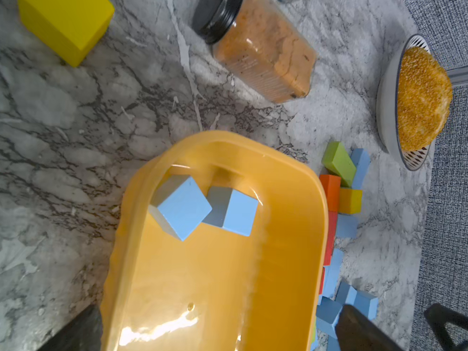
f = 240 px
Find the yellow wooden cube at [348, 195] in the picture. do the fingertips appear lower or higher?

lower

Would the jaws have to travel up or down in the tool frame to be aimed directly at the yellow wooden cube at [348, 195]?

down

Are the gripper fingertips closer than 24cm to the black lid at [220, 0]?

yep

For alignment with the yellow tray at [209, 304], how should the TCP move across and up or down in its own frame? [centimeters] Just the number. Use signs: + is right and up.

[-0.5, -9.3]

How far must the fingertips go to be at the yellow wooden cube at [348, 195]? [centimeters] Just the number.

26.4

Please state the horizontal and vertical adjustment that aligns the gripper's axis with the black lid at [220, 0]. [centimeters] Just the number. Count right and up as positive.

[0.4, 11.6]

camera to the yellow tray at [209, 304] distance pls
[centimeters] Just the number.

20.4

